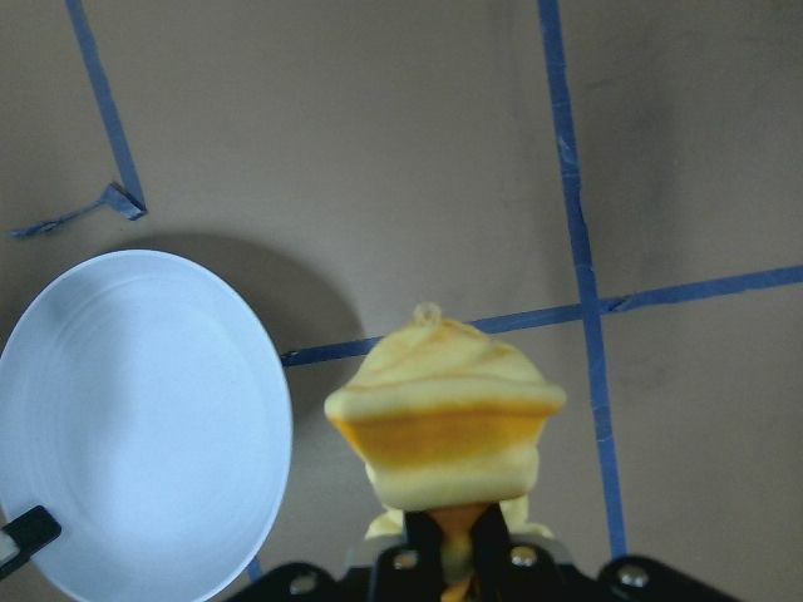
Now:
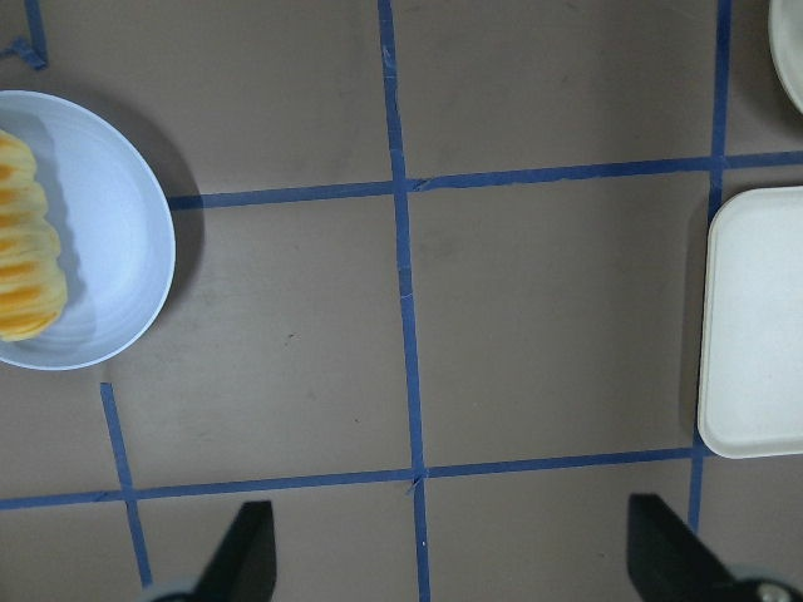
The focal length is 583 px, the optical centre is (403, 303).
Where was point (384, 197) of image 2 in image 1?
[571, 324]
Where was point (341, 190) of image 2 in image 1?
[514, 321]
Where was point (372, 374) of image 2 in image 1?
[563, 532]
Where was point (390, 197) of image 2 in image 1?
[579, 323]
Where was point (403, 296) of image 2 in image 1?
[600, 440]
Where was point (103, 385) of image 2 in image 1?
hidden
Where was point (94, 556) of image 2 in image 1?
out of view
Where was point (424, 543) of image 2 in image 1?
out of view
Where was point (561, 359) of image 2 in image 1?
out of view
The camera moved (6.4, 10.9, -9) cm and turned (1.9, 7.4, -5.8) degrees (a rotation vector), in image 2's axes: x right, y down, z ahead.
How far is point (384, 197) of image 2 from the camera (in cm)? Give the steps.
Same point in image 1: (571, 324)
Lens distortion: small
Corrected for the turn = (571, 324) rotated by (-1.9, -7.4, 5.8) degrees = (489, 355)
Shift in y = 355 − 197 = 158 px
Pixels from centre = 355 − 303 = 52 px
Depth = (focal length × move down − pixels from centre × move ahead) / shift = (583 × 10.9 − 52 × (-9)) / 158 = (6354.7 − (-468)) / 158 = 6822.7 / 158 = 43.2 cm
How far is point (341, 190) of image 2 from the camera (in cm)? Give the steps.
Same point in image 1: (514, 321)
Lens distortion: small
Corrected for the turn = (514, 321) rotated by (-1.9, -7.4, 5.8) degrees = (434, 347)
Shift in y = 347 − 190 = 157 px
Pixels from centre = 347 − 303 = 44 px
Depth = (focal length × move down − pixels from centre × move ahead) / shift = (583 × 10.9 − 44 × (-9)) / 157 = (6354.7 − (-396)) / 157 = 6750.7 / 157 = 43.0 cm
